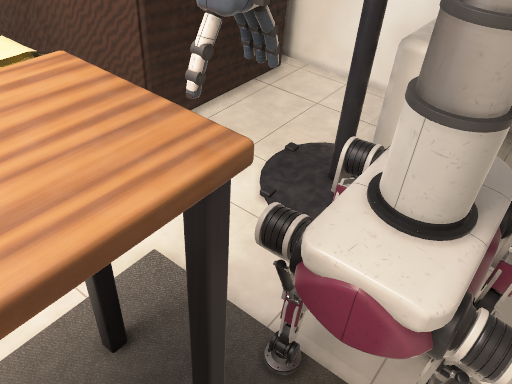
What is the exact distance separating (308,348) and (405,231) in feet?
1.91

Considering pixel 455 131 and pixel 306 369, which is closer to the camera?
pixel 455 131

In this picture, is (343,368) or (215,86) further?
(215,86)

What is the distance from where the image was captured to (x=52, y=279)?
0.37m

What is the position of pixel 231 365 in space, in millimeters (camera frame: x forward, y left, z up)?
(1129, 62, -440)

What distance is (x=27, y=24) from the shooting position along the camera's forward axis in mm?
2216

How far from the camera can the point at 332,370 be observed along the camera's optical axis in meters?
1.15

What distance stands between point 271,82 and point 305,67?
311 millimetres

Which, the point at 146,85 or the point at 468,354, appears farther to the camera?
the point at 146,85

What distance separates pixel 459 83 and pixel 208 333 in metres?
0.54

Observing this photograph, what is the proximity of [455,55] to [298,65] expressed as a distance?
2142mm

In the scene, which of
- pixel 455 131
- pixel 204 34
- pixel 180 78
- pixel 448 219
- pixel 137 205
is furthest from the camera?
pixel 180 78

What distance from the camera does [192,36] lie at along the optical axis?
1.94m

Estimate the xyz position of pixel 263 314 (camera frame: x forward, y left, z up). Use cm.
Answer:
(127.3, -2.1, -35.0)

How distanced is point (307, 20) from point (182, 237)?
1653 mm

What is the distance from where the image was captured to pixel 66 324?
46.91 inches

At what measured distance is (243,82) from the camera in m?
2.40

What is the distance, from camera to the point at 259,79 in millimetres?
2477

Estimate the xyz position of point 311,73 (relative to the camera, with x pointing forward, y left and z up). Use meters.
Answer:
(2.582, -0.322, 0.688)

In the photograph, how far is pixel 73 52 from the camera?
207.8 cm

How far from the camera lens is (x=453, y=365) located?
831 mm

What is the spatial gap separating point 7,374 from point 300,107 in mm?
1679

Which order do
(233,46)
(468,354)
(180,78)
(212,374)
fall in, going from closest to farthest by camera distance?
1. (468,354)
2. (212,374)
3. (180,78)
4. (233,46)
